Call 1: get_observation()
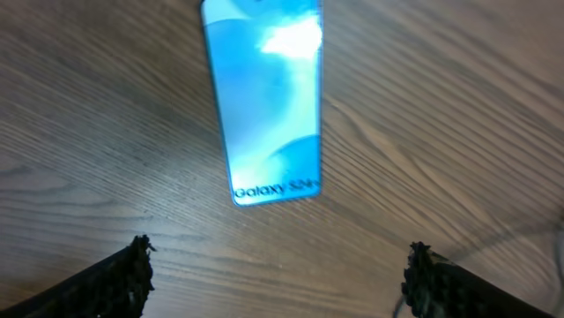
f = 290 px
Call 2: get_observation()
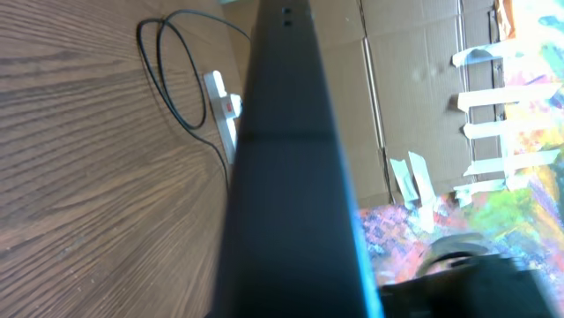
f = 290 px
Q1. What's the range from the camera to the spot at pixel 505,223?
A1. 1.097 meters

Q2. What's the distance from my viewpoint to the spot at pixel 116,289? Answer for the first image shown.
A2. 0.078 meters

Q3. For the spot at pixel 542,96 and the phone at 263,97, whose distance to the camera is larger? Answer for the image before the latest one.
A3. the spot at pixel 542,96

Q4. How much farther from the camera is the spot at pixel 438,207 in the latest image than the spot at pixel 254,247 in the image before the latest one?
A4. 0.819 meters

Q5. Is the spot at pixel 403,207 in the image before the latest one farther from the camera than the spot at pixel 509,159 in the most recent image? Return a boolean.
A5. false

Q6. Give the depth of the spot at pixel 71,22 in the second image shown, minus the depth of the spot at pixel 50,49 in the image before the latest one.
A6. 0.085 meters

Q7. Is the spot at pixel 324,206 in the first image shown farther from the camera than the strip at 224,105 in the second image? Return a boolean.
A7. false

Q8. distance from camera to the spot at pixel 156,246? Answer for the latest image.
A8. 0.317 meters

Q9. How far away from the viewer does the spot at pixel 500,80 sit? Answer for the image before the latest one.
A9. 0.239 meters

